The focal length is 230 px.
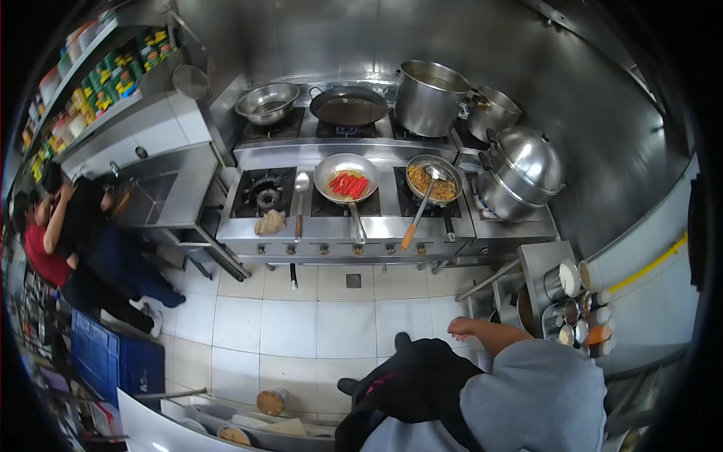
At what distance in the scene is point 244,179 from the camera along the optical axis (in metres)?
1.038

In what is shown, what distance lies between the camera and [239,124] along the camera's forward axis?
104.1 centimetres

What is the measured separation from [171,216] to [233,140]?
1.631 ft

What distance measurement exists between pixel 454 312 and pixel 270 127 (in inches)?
63.95

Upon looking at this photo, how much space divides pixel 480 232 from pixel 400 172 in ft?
1.572

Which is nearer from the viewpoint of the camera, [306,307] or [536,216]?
[536,216]

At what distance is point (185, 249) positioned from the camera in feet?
3.660

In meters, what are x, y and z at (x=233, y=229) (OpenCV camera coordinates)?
(-0.524, -0.013, 0.925)

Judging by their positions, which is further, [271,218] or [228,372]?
[228,372]

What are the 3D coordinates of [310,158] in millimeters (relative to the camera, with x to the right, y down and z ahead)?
(-224, -386, 1162)

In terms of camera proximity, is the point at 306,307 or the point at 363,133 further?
the point at 306,307

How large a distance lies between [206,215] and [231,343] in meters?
0.854

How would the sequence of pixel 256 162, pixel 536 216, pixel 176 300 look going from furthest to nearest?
pixel 176 300, pixel 256 162, pixel 536 216

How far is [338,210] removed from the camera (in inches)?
37.78

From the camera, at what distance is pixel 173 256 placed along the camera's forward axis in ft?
4.289

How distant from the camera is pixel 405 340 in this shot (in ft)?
4.180

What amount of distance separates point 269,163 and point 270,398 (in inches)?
49.91

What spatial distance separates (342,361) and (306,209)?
38.15 inches

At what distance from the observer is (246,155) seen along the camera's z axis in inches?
43.81

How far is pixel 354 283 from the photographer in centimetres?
154.9

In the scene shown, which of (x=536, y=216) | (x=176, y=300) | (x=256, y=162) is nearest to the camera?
(x=536, y=216)

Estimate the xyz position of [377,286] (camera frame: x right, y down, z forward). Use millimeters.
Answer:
(166, 368, 1533)

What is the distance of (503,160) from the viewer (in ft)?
2.594
